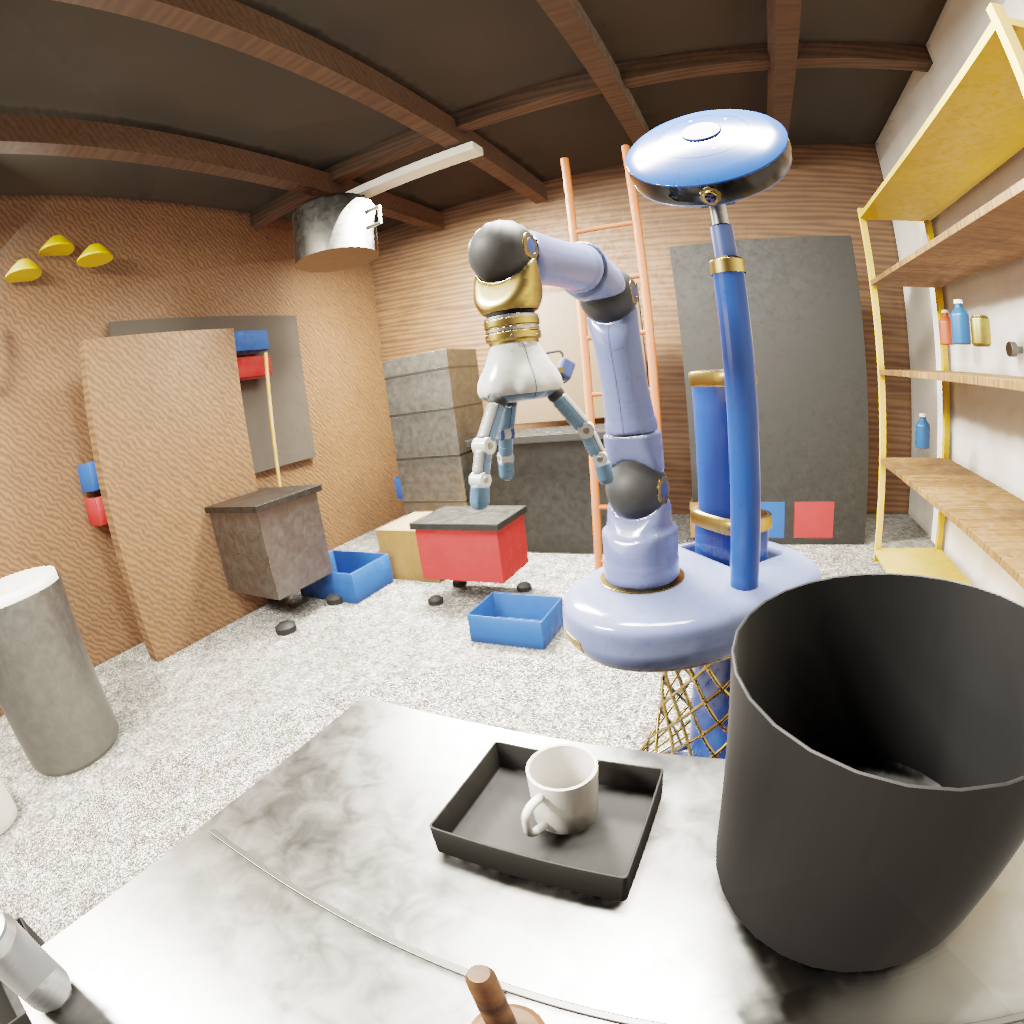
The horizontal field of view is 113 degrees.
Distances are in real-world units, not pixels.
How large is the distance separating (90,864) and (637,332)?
89.75 inches

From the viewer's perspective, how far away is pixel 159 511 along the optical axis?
2.683m

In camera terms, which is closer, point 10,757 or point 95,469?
point 10,757

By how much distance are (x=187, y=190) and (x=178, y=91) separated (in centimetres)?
133.3

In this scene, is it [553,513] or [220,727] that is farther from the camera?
[553,513]

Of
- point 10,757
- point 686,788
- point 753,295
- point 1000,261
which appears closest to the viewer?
point 686,788

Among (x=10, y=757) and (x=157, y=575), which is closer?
(x=10, y=757)

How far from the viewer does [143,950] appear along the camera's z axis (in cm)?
33.4

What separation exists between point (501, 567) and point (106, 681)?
2.580 meters

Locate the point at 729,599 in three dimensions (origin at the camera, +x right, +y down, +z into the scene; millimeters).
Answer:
(359, 144, 794)

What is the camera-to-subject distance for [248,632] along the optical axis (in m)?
2.998

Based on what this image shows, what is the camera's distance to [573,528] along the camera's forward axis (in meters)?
3.751

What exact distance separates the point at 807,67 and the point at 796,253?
1.281m

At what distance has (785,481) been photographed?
3.251m

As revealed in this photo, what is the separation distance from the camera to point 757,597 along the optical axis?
0.791 m

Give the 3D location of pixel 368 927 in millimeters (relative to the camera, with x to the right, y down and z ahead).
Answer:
(-155, 450, 418)

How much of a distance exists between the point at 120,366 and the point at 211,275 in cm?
139.4

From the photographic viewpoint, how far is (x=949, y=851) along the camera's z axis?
0.205 metres

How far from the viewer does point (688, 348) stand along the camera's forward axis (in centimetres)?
330.2

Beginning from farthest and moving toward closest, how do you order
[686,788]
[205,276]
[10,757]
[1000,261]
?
1. [205,276]
2. [10,757]
3. [1000,261]
4. [686,788]

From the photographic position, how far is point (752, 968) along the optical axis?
12.48 inches

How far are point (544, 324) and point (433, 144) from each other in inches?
64.20

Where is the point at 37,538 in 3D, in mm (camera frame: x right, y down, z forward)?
(-2918, 163, 2232)
